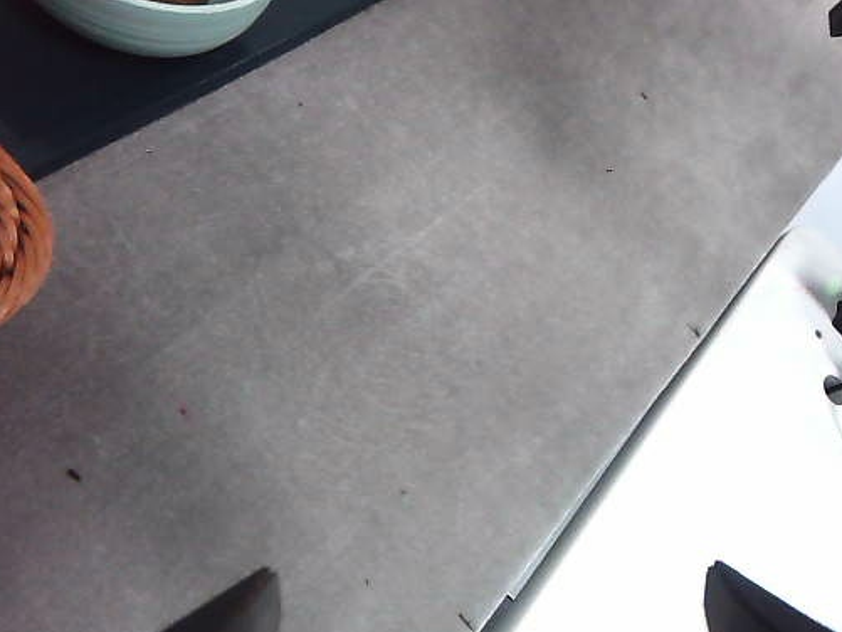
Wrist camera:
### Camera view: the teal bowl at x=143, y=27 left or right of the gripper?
Left.

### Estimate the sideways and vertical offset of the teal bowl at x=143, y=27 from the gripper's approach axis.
Left by 13.4 cm / up by 10.3 cm.

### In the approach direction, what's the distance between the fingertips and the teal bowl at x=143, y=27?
Approximately 21.7 cm.

